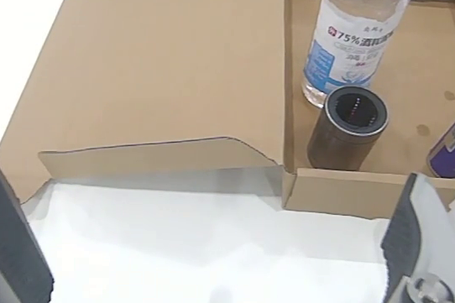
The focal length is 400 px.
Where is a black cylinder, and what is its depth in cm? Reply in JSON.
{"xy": [353, 119], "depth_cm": 33.7}
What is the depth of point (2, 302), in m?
0.085
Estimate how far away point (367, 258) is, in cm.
32.6
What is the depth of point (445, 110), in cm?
39.7
